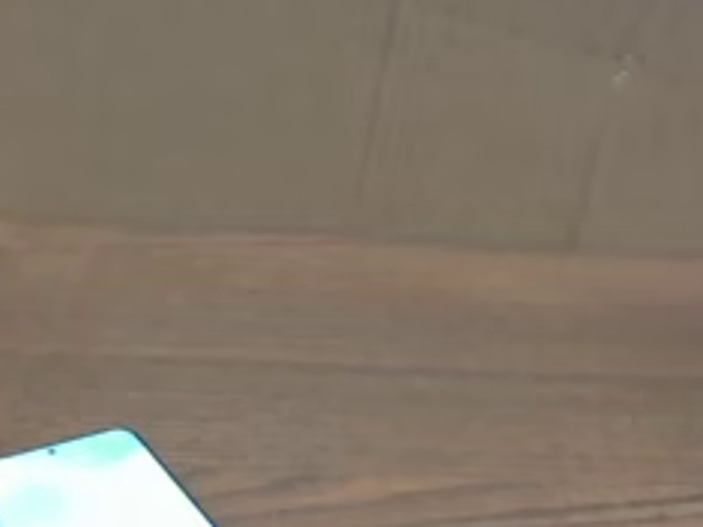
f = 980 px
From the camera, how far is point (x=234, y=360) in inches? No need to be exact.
19 inches
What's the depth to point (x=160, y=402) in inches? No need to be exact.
17 inches
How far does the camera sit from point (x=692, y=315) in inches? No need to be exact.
24 inches
